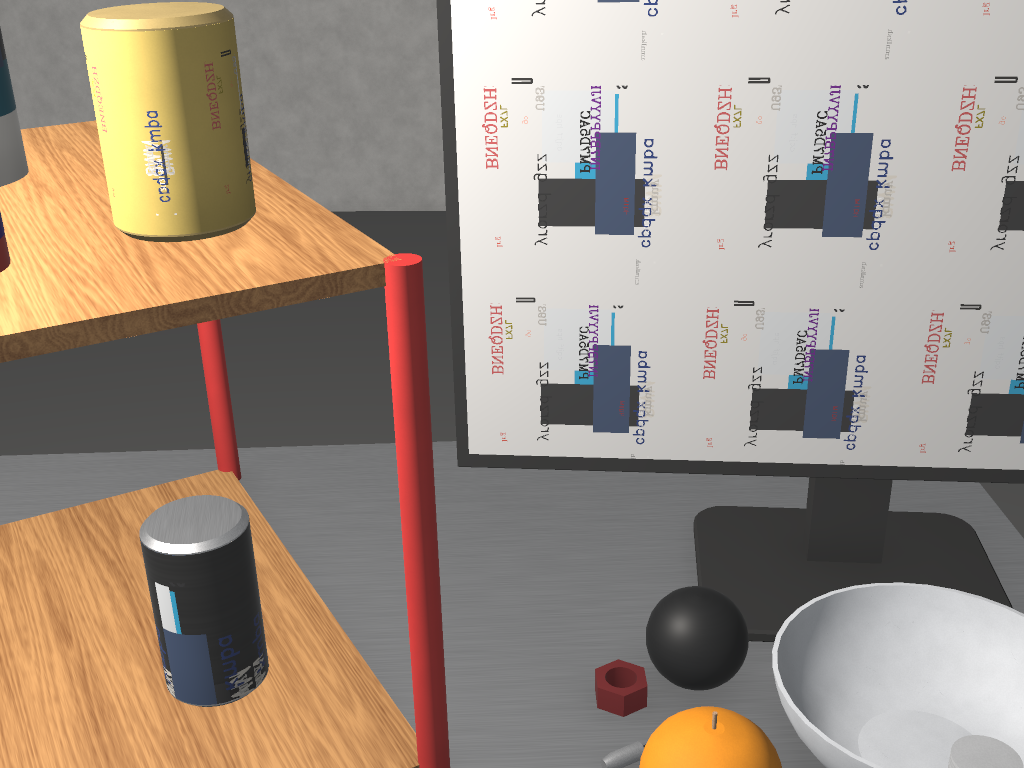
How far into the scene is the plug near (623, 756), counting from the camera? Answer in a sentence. That's 698 mm.
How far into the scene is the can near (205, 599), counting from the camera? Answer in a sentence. The camera is 705 mm from the can near (205, 599).
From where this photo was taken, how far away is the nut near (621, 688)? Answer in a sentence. It's 743 mm away.
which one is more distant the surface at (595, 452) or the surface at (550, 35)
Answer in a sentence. That's the surface at (595, 452).
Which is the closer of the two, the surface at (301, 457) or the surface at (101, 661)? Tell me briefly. The surface at (101, 661), I think.
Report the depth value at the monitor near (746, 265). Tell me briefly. 779 mm.
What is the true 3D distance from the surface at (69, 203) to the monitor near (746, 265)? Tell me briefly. Roughly 426 mm in a straight line.
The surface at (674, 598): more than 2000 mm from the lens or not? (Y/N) N
